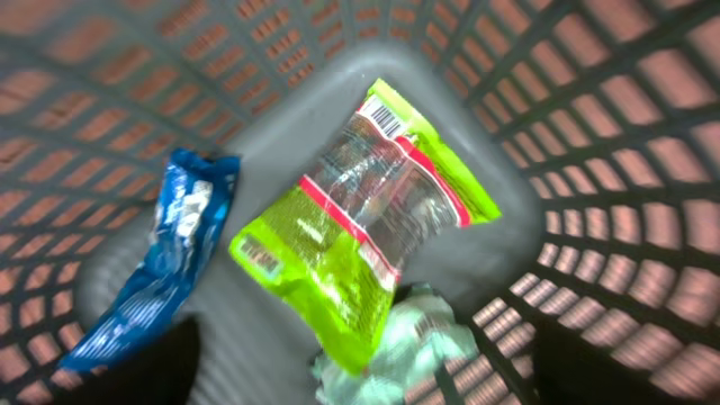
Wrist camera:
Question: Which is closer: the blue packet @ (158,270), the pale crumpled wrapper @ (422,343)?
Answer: The pale crumpled wrapper.

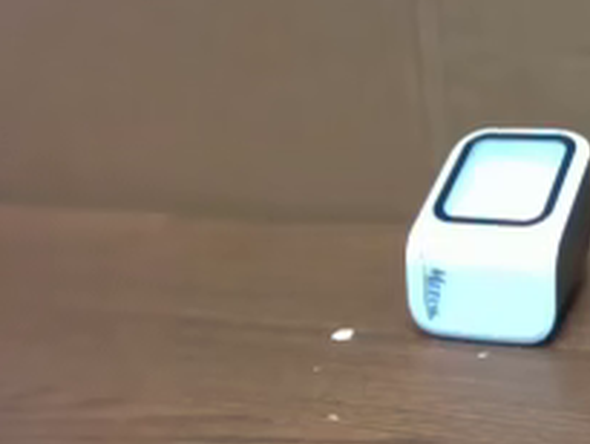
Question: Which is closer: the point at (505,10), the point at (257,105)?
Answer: The point at (505,10).

